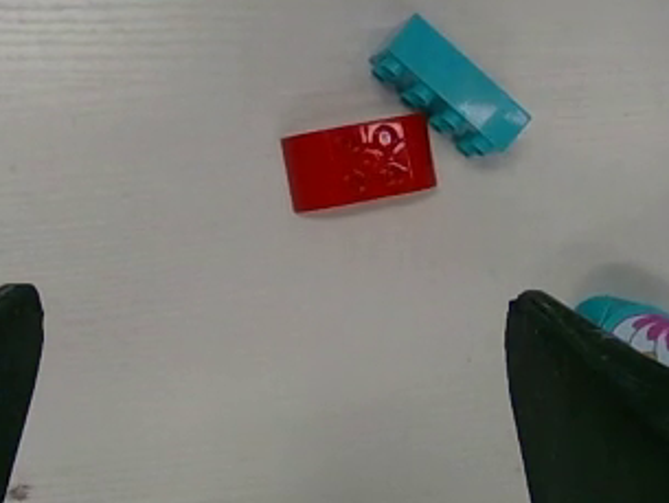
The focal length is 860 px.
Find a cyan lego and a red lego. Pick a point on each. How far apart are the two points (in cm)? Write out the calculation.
Cyan lego: pixel (435, 80), depth ≈ 33.7 cm
Red lego: pixel (367, 161), depth ≈ 34.5 cm
Offset in the image plane ≈ 4.1 cm
Depth offset = 34.5 − 33.7 = 0.8 cm
Distance = √(offset in the image plane² + depth offset²) = √(4.1² + 0.8²) = 4.2 cm
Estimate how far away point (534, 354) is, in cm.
13.1
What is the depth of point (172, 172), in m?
0.35
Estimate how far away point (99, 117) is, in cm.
34.6
